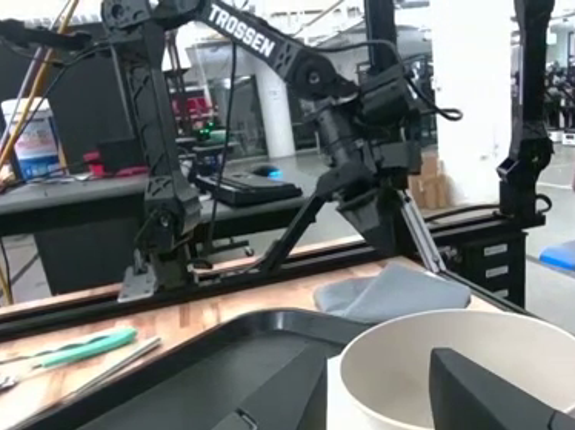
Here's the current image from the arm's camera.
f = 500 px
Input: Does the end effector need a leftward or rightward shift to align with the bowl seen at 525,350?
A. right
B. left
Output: A. right
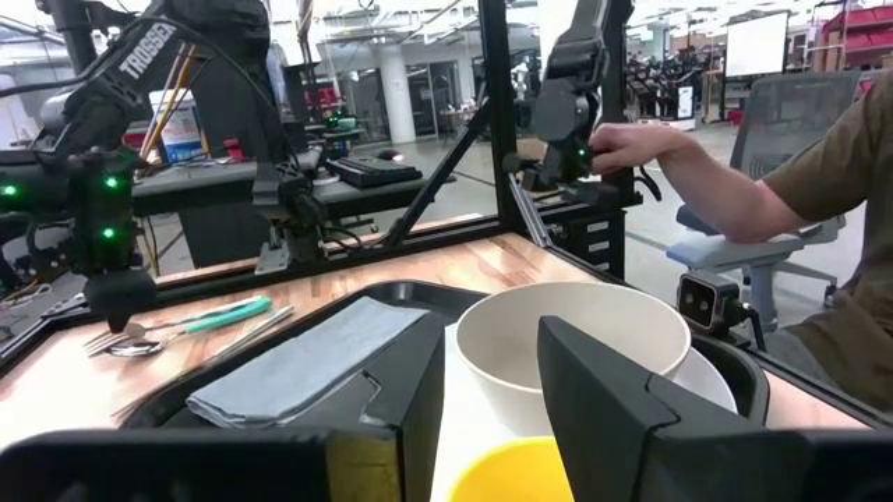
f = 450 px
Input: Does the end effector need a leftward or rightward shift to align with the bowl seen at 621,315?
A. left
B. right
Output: B. right
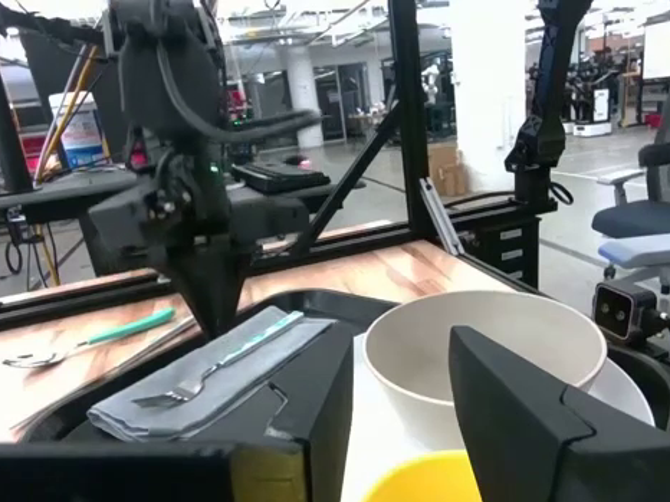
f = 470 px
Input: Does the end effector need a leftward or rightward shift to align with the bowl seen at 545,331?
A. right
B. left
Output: A. right
